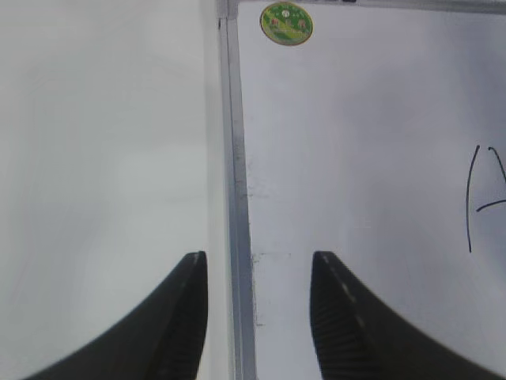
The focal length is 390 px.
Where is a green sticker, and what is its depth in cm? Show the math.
Location: (285, 23)
Edges: (260, 24), (312, 24)
Apparent span = 312 - 260 = 52 px
Physical span ~ 5.3 cm
Depth = focal length * physical span / apparent span = 390 * 5.3 / 52 = 39.8 cm
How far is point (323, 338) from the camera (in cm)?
10.3
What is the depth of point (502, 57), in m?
0.416
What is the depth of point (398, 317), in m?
0.082
